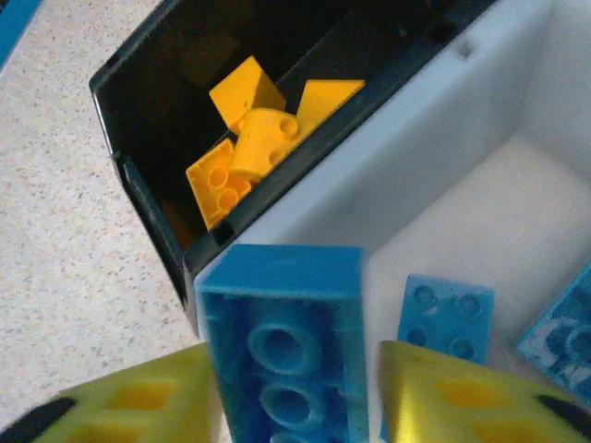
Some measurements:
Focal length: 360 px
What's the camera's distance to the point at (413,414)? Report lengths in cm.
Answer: 7.3 centimetres
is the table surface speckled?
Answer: yes, it's a pale surface with lots of little specks.
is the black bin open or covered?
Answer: it's open at the top, so you can see inside.
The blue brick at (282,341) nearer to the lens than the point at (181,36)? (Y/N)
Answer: Y
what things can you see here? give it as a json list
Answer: ["blue toy bricks", "yellow-orange toy bricks", "black bin", "white bin", "yellow gripper fingers", "speckled tabletop"]
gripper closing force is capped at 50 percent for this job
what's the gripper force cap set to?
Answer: 50 percent
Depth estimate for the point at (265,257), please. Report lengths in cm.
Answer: 8.0 centimetres
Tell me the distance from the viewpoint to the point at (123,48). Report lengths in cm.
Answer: 16.8 centimetres
